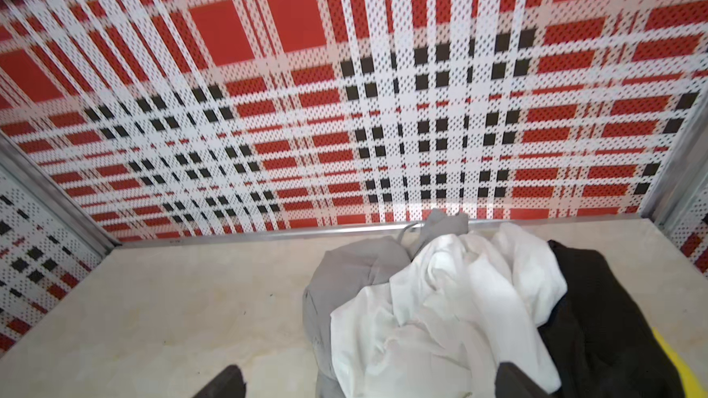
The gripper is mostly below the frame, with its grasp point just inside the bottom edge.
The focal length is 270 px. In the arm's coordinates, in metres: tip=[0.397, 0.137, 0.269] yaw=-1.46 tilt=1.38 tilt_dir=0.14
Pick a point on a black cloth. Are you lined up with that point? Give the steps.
Black cloth: at (608, 327)
Spot straight below the gripper: below the image
Gap right in the image ≈ 0.163 m
Gap up in the image ≈ 0.069 m
Image right, in the arm's axes = (cos(yaw), sin(yaw)) = (cos(-1.46), sin(-1.46)) = (0.111, -0.994)
Image up, in the arm's axes = (-sin(yaw), cos(yaw)) = (0.994, 0.111)
Move = gap right × image right + gap up × image up = 0.163 × (0.111, -0.994) + 0.069 × (0.994, 0.111) = (0.087, -0.154) m
Target = tip + move = (0.397, 0.137) + (0.087, -0.154) = (0.484, -0.017) m
Length of the move = √(0.087² + (-0.154)²) = 0.177 m
Lined up (within 0.02 m)? 0.177 ≥ 0.02, so no
